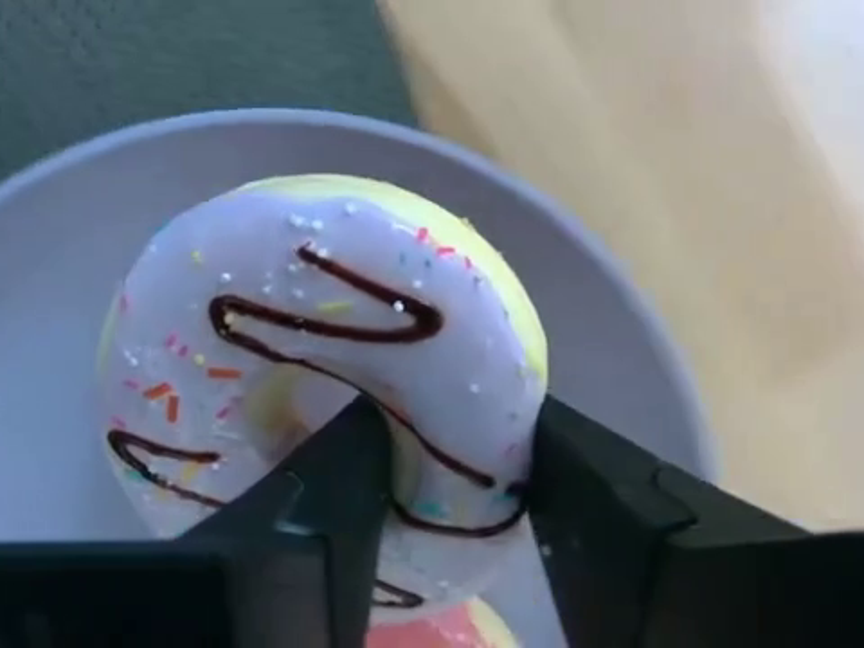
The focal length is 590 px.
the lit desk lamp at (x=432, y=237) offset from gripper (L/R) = no lit desk lamp in this image
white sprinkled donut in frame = yes
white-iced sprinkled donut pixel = (x=321, y=360)
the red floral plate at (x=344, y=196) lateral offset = no red floral plate in view
